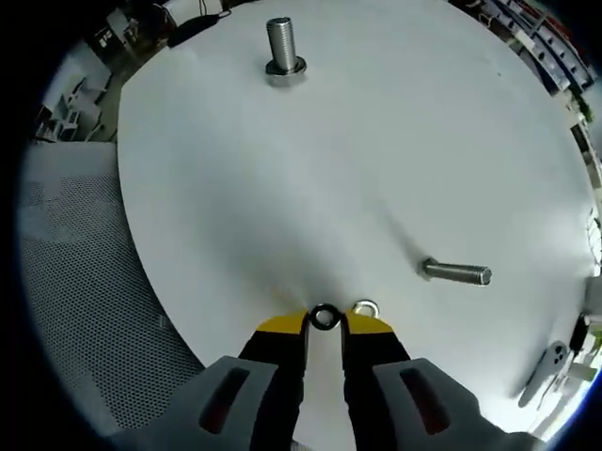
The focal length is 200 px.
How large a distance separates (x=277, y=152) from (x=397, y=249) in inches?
4.23

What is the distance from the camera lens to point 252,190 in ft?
0.433

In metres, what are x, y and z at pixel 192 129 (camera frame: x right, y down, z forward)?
(-0.115, -0.090, 0.141)

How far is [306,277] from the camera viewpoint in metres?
0.124

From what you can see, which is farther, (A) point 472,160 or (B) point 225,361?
(A) point 472,160

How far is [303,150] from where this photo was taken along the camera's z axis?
135 millimetres

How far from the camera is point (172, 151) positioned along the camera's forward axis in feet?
0.453

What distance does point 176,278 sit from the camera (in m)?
0.124

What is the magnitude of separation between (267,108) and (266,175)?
0.063 m

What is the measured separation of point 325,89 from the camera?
0.143 m

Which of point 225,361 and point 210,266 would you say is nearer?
point 225,361

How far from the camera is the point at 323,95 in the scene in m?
0.142

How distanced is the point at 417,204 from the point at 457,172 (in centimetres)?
5.5

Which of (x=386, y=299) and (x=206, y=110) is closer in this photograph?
(x=386, y=299)

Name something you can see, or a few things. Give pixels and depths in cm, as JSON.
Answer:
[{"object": "tabletop", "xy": [357, 160], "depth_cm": 13.4}, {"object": "washer", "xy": [324, 317], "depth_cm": 12.0}]

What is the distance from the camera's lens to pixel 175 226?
5.08 inches

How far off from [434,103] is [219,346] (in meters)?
0.284

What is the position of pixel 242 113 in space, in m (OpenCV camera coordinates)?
(-0.064, -0.097, 0.141)
